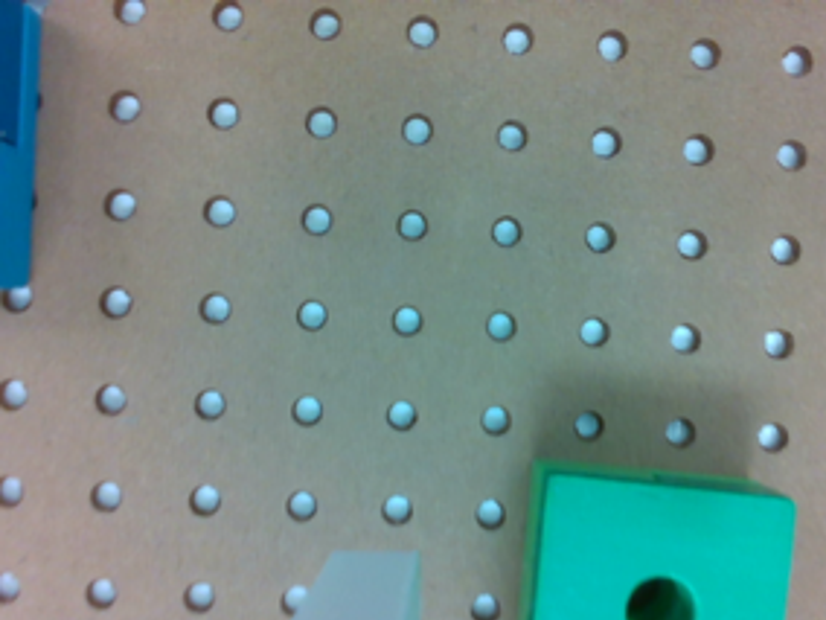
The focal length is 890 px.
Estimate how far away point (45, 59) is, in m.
0.23
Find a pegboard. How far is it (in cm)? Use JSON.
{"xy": [173, 59], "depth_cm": 23.4}
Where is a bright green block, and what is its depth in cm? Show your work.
Location: (609, 531)
Endpoints: (526, 578), (783, 602)
Size in pixels = sqrt((783 - 526)^2 + (602 - 578)^2) = 258 px
True size: about 6.1 cm
Depth = focal length * true size / size in pixels = 890 * 6.1 / 258 = 21.0 cm
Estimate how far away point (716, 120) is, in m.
0.24
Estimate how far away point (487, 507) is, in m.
0.24
